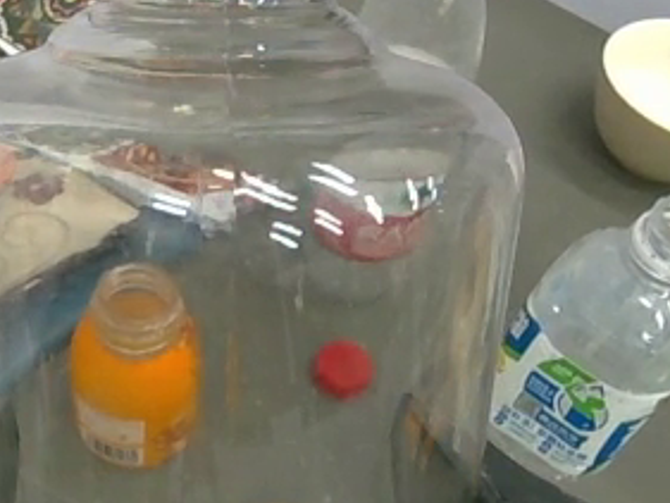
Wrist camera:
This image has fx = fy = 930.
- Depth reading at the point at (590, 210)? Give it in cm.
- The camera is 61.8 centimeters from the point at (590, 210).
- depth from camera for the point at (237, 318)
Give it in cm.
- Roughly 7.7 centimeters.
- Between the point at (442, 122) and the point at (201, 501), how far is it? Give it in cm.
- The distance is about 4.1 centimeters.
- how far the point at (590, 210) from the point at (48, 461)
Give it in cm.
- About 56.9 centimeters.
- how far away is the point at (48, 461) from the camera in this shot
Give it in cm.
- Depth: 8.1 centimeters.
- At what distance from the camera does the point at (289, 318) appear? Give it in cm.
- That's 7.7 centimeters.
